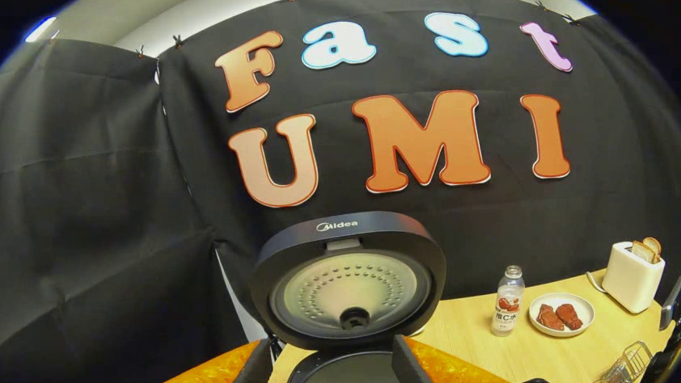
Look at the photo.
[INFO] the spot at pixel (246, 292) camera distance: 37.0 inches
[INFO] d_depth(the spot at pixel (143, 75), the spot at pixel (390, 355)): 16.8 inches
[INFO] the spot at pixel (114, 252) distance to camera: 18.8 inches
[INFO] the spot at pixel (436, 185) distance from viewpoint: 26.9 inches
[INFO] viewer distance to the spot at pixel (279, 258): 9.3 inches
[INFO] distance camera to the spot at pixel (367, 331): 12.9 inches
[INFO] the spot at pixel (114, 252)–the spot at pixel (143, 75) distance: 32.8 inches
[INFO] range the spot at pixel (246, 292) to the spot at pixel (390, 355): 31.6 inches
